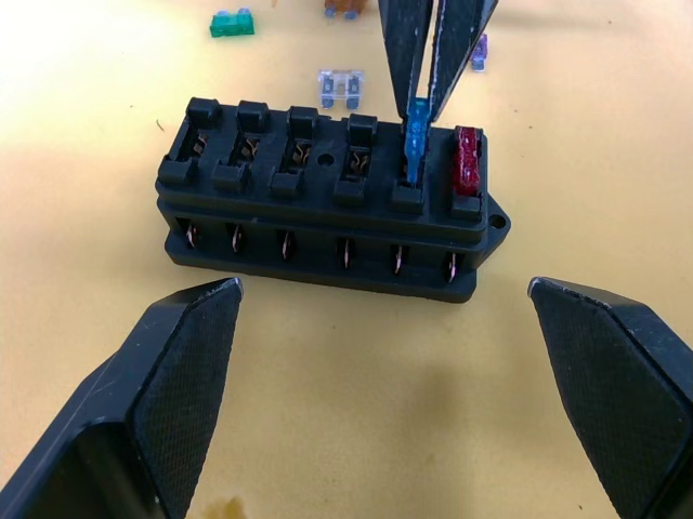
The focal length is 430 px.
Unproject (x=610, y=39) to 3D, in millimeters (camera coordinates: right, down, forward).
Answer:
(115, -93, 186)

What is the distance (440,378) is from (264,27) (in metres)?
0.171

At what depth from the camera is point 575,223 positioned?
0.139 metres

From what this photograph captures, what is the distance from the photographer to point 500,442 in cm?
10.6

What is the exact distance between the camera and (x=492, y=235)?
0.426 ft

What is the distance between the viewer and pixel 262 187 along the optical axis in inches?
4.55

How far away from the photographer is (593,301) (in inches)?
3.05

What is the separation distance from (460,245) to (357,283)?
0.031 meters

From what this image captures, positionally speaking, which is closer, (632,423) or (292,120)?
(632,423)

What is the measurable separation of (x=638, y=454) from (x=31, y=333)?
150 millimetres

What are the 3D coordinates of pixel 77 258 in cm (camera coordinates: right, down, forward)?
(-8.7, 0.2, 13.7)

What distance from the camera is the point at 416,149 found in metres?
0.108

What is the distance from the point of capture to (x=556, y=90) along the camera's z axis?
0.170 meters

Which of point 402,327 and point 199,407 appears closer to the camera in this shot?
point 199,407

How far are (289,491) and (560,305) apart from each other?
0.076 metres

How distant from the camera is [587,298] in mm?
79

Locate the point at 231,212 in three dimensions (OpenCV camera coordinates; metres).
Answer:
(-0.032, -0.011, 0.118)

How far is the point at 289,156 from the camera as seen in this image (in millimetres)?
123

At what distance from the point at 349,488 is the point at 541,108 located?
0.149 m

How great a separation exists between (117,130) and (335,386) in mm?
130

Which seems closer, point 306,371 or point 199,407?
point 199,407
